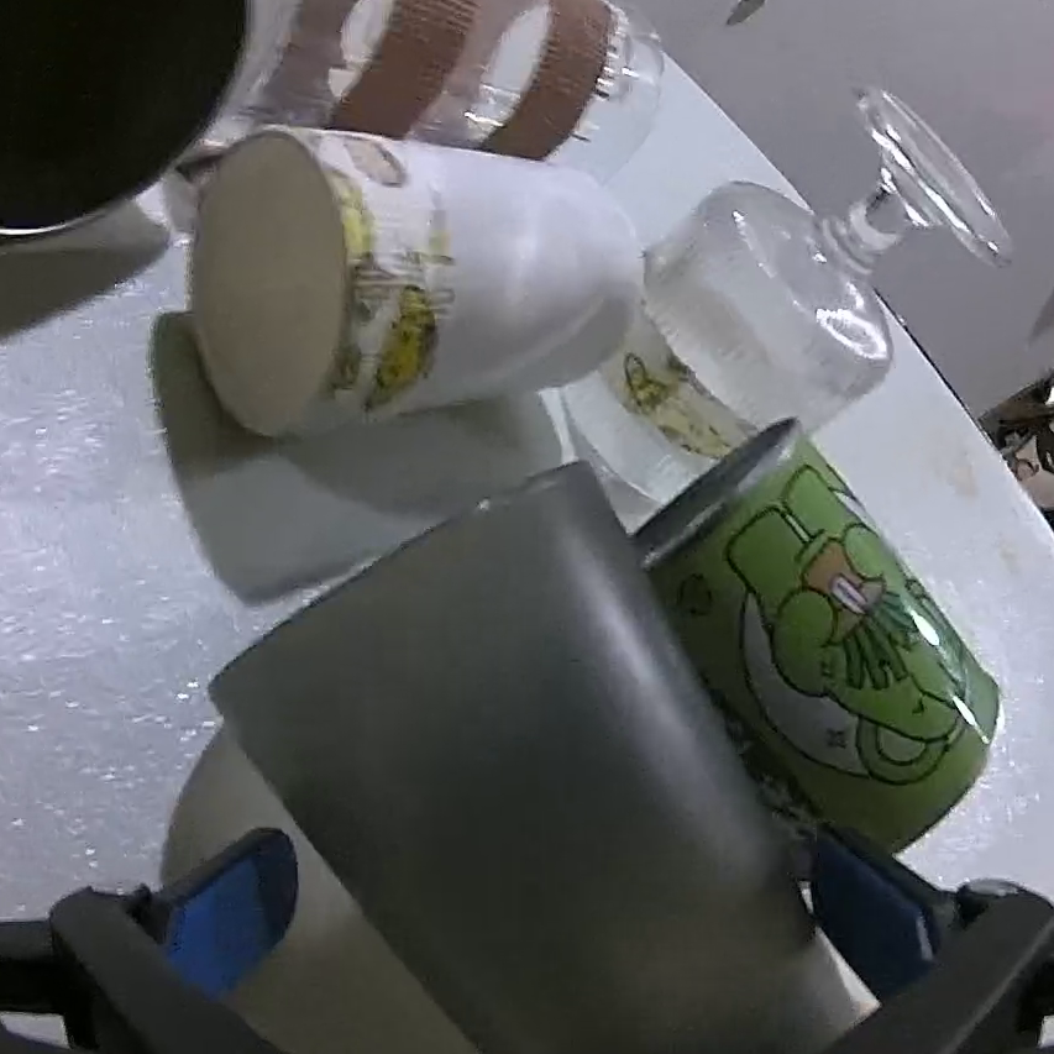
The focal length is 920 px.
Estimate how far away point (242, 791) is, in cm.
15.9
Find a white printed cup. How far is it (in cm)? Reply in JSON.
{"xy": [417, 299], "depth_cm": 16.1}
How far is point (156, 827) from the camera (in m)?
0.146
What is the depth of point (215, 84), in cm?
17.6
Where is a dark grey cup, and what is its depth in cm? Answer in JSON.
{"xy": [528, 744], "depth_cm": 10.9}
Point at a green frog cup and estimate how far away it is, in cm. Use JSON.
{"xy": [837, 645], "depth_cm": 17.2}
